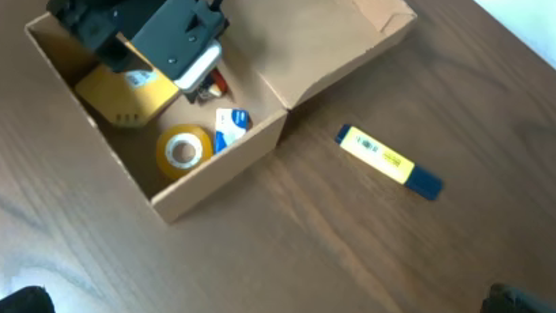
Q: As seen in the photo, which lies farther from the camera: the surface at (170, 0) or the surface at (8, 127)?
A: The surface at (8, 127)
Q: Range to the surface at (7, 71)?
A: About 450 mm
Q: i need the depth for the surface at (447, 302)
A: About 430 mm
